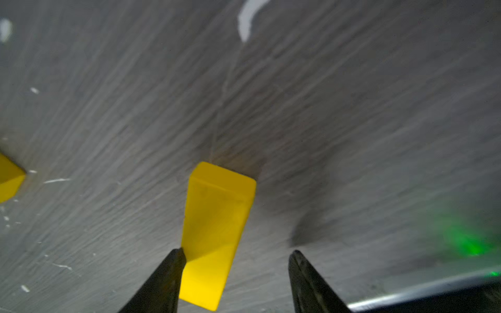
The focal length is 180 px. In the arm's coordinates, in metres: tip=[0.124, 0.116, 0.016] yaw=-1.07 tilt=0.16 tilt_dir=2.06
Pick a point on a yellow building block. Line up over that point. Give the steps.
Yellow building block: pixel (221, 191)
Going straight down, the gripper lands at: (248, 239)
Error right in the image ~ -0.009 m
Error up in the image ~ 0.044 m
Image right, in the arm's axes = (cos(yaw), sin(yaw)) = (cos(-1.07), sin(-1.07)) = (0.480, -0.877)
Image up, in the arm's axes = (-sin(yaw), cos(yaw)) = (0.877, 0.480)
Move = error right * image right + error up * image up = -0.009 * (0.480, -0.877) + 0.044 * (0.877, 0.480) = (0.034, 0.029) m
Goal = tip + move = (0.124, 0.116) + (0.034, 0.029) = (0.158, 0.145) m
Distance to move = sqrt(0.034**2 + 0.029**2) = 0.045 m
Lined up before moving (within 0.02 m)? 0.045 >= 0.02, so no
